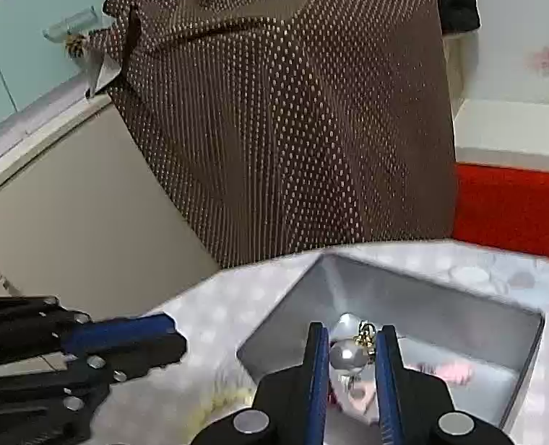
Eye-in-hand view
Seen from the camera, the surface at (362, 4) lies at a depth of 67.1 centimeters.
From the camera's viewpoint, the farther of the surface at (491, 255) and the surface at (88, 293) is the surface at (88, 293).
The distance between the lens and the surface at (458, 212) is 107.4 centimeters.
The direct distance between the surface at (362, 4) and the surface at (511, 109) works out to 67.9 centimeters.
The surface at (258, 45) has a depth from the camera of 60.3 centimeters.
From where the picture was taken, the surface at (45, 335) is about 21.3 centimeters away.
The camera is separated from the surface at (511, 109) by 110.3 centimeters.
